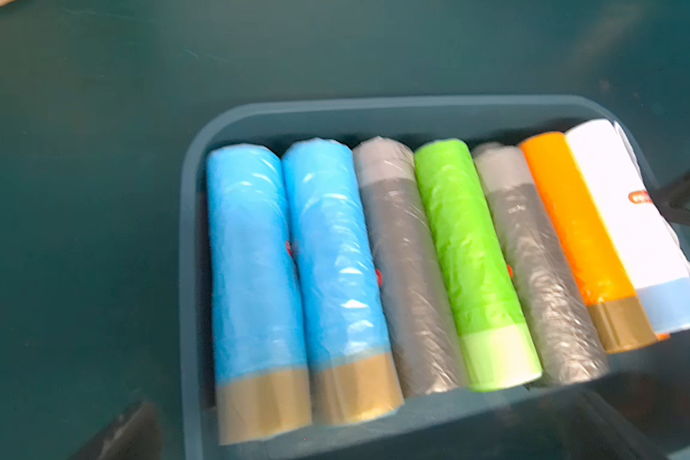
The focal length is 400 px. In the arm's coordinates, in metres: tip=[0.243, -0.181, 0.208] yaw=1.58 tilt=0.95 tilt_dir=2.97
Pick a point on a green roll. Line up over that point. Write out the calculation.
Green roll: at (498, 349)
Spot straight below the gripper: (298, 395)
Error right in the picture ~ 0.111 m
Error up in the picture ~ 0.020 m
Picture right, in the arm's axes = (cos(yaw), sin(yaw)) = (cos(1.58), sin(1.58)) = (-0.009, 1.000)
Picture up, in the arm's axes = (-sin(yaw), cos(yaw)) = (-1.000, -0.009)
Move = error right * picture right + error up * picture up = 0.111 * (-0.009, 1.000) + 0.020 * (-1.000, -0.009) = (-0.021, 0.111) m
New position = tip + move = (0.243, -0.181) + (-0.021, 0.111) = (0.222, -0.070) m
Distance to move = sqrt((-0.021)**2 + 0.111**2) = 0.113 m
Lined up before moving (within 0.02 m)? 0.113 >= 0.02, so no
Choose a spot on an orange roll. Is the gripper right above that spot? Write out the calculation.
Orange roll: at (618, 315)
Spot straight below the gripper: (298, 395)
Error right in the picture ~ 0.196 m
Error up in the picture ~ 0.040 m
Picture right, in the arm's axes = (cos(yaw), sin(yaw)) = (cos(1.58), sin(1.58)) = (-0.009, 1.000)
Picture up, in the arm's axes = (-sin(yaw), cos(yaw)) = (-1.000, -0.009)
Move = error right * picture right + error up * picture up = 0.196 * (-0.009, 1.000) + 0.040 * (-1.000, -0.009) = (-0.042, 0.196) m
New position = tip + move = (0.243, -0.181) + (-0.042, 0.196) = (0.201, 0.015) m
Distance to move = sqrt((-0.042)**2 + 0.196**2) = 0.200 m
Lined up (within 0.02 m)? 0.200 >= 0.02, so no
